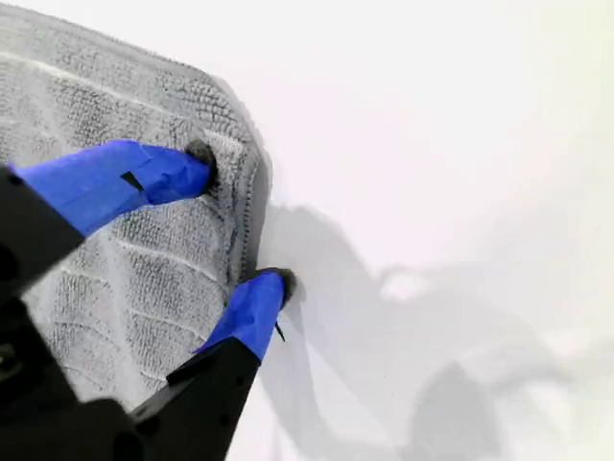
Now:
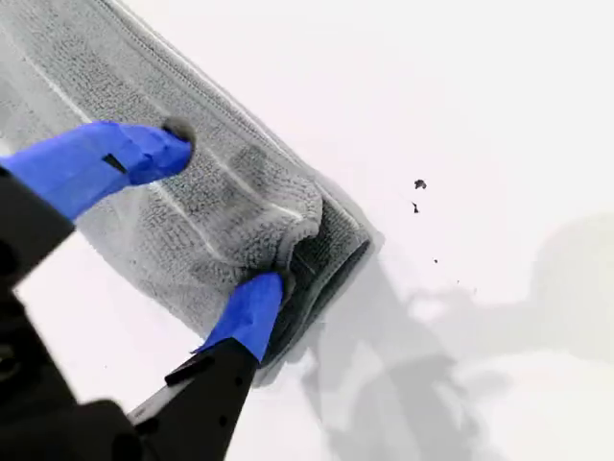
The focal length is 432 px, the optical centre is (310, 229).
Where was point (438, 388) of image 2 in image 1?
out of view
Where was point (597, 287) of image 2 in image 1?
out of view
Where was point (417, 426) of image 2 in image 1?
out of view
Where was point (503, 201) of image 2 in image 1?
out of view
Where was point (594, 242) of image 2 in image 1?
out of view
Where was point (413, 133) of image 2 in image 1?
out of view
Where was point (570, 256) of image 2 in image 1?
out of view
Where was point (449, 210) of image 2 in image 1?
out of view
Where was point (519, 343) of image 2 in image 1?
out of view
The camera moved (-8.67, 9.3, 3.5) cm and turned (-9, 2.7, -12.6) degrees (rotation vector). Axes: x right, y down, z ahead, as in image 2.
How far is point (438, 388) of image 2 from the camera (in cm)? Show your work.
In image 1: out of view, so can't triangulate
Depth: about 16.4 cm
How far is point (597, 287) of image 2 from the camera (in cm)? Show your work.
In image 1: out of view, so can't triangulate
Depth: about 13.4 cm
